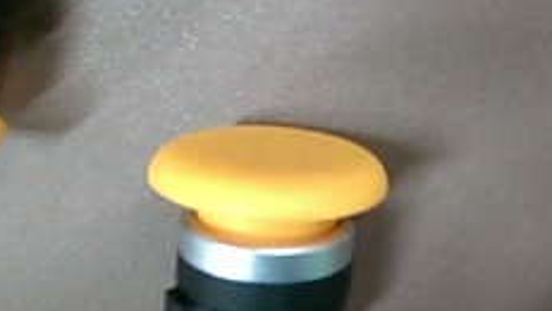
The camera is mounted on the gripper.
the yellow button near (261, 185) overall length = 37 millimetres
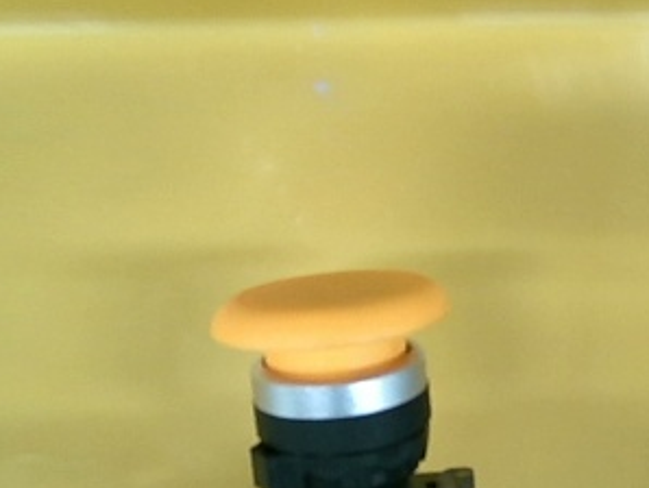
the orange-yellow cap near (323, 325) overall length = 38 millimetres
